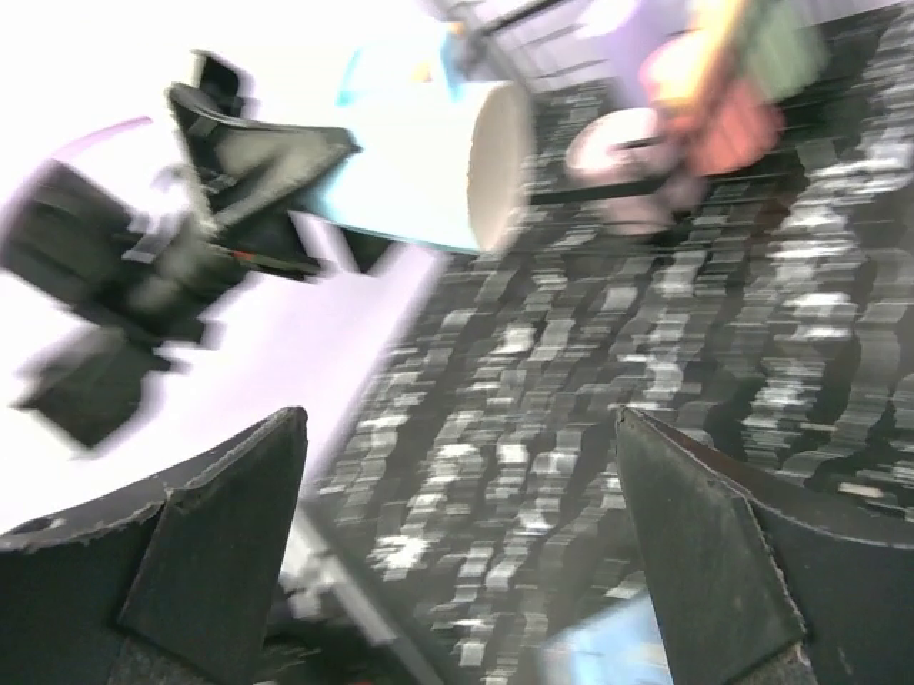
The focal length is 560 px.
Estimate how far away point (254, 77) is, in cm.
67.9
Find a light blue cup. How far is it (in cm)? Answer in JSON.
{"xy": [436, 179], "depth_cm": 24.8}
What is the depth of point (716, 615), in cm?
8.9
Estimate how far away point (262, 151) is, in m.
0.28
